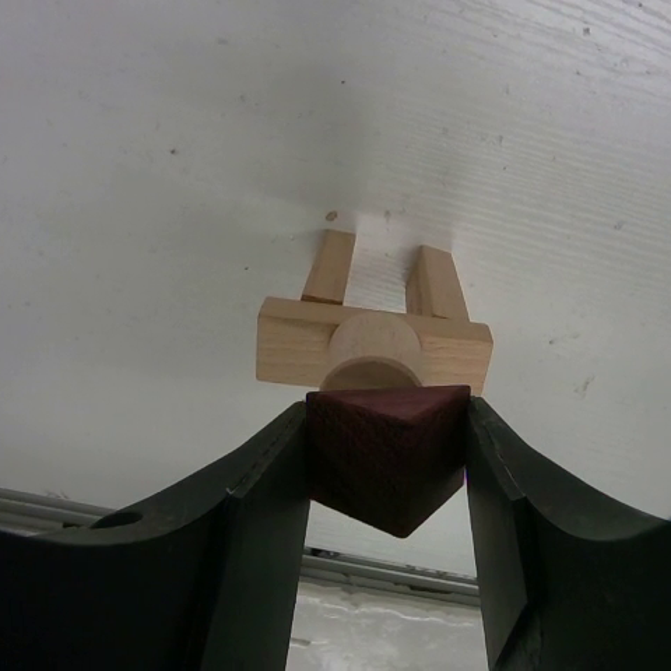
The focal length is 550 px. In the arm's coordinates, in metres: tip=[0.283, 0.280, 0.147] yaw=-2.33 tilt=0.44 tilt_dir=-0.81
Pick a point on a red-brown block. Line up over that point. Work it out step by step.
Red-brown block: pixel (386, 455)
Going straight down, the gripper lands at: (390, 410)
Error right in the picture ≈ -0.001 m
Error up in the picture ≈ 0.004 m
Picture right, in the arm's axes = (cos(yaw), sin(yaw)) = (cos(-2.33), sin(-2.33)) = (-0.688, -0.725)
Picture up, in the arm's axes = (-sin(yaw), cos(yaw)) = (0.725, -0.688)
Move = error right × picture right + error up × picture up = -0.001 × (-0.688, -0.725) + 0.004 × (0.725, -0.688) = (0.004, -0.002) m
Goal = tip + move = (0.283, 0.280) + (0.004, -0.002) = (0.287, 0.278) m
Distance to move = √(0.004² + (-0.002)²) = 0.004 m
Lined up to begin with (within 0.02 m)? 0.004 < 0.02, so yes
